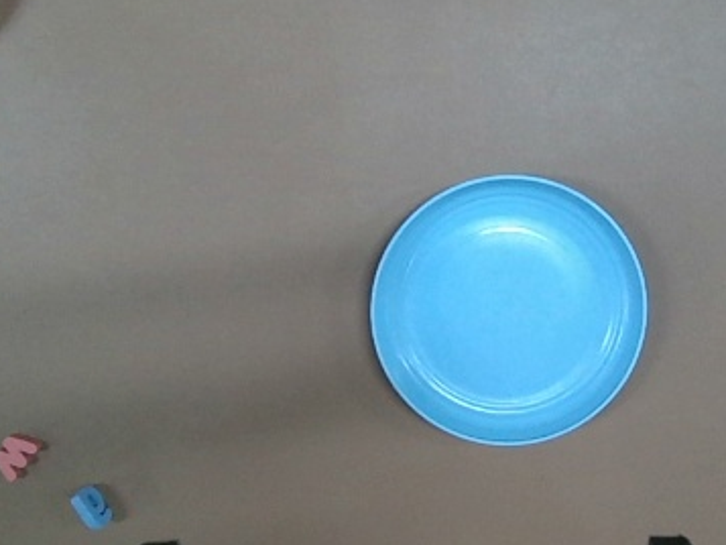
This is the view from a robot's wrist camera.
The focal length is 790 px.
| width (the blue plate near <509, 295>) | 19.8 cm. |
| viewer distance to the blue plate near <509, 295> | 58.2 cm. |
